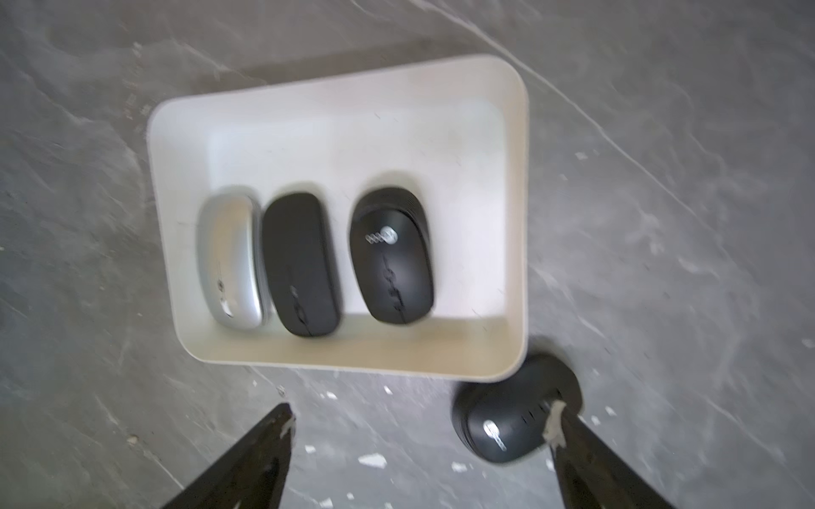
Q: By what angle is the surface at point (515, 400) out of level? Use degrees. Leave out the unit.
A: 24
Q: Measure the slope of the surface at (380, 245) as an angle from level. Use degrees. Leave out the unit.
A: 4
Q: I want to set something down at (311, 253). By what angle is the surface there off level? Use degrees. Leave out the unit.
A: 0
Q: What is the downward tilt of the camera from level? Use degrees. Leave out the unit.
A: 76
